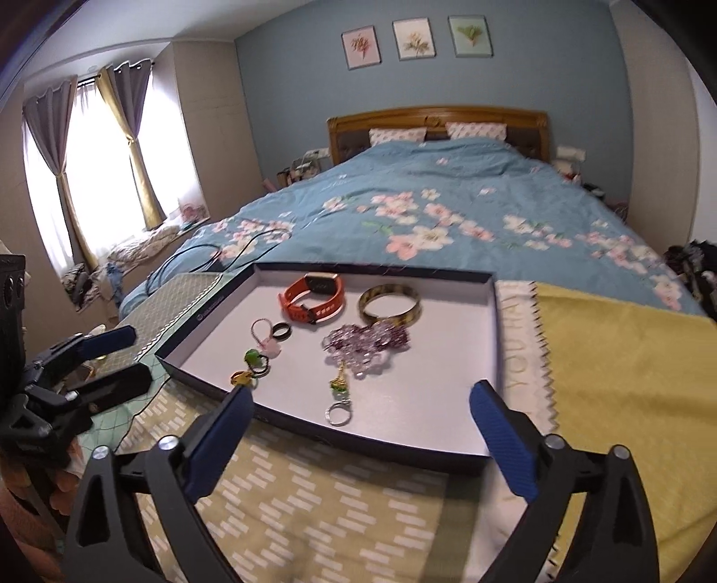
(1) Can you tell me which is farther away, pixel x=229, y=198 or pixel x=558, y=170?
Solution: Pixel x=229, y=198 is more distant.
(2) Taking 30 centimetres as the threshold, is pixel x=360, y=526 beyond it from the camera? Yes or no?
Solution: no
(3) i need the depth for pixel x=513, y=324
Solution: Estimated at 23.0 centimetres.
(4) Work out how far pixel x=171, y=199 is from the camera's viewpoint.
Solution: Looks like 203.3 centimetres.
(5) Length of the straight line joining pixel x=513, y=324 and pixel x=360, y=526?
Solution: Around 21.1 centimetres.
